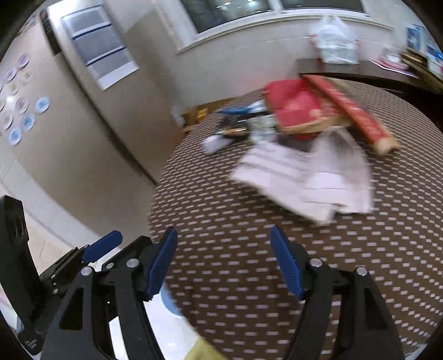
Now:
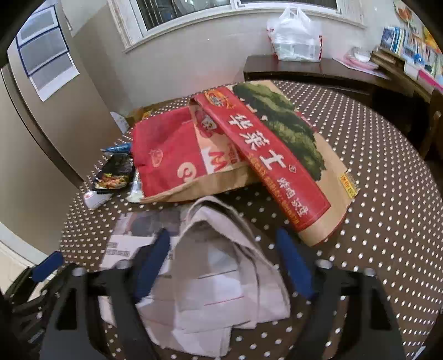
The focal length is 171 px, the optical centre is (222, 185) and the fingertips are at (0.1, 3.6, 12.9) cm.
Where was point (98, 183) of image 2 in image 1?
[221, 130]
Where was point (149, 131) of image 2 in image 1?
[283, 88]
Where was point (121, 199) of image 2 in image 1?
[240, 145]
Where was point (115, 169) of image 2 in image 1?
[234, 124]
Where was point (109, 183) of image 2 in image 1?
[232, 130]
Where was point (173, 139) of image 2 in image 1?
[298, 96]
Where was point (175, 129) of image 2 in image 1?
[297, 91]
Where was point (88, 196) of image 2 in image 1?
[210, 140]
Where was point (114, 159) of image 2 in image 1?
[227, 119]
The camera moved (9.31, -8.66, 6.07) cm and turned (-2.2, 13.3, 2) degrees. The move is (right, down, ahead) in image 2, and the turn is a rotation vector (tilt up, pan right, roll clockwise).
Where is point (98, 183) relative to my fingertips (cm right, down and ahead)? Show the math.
In image 1: (221, 130)
Lens distortion: too large to triangulate
Depth: about 16.7 cm
Right of the camera: about -15.0 cm
Down from the camera: about -0.2 cm
From the fingertips = (right, down, depth) - fingertips = (-15.0, -0.2, 16.7) - (0.1, 3.6, 12.9) = (-15.1, -3.8, 3.8) cm
Between the fingers? no
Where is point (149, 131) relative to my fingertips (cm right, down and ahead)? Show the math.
In image 1: (283, 88)
Lens distortion: too large to triangulate
Depth: about 13.5 cm
Right of the camera: about -6.4 cm
Down from the camera: about -4.7 cm
From the fingertips = (right, down, depth) - fingertips = (-6.4, -4.7, 13.5) - (0.1, 3.6, 12.9) = (-6.5, -8.3, 0.6) cm
Between the fingers? no
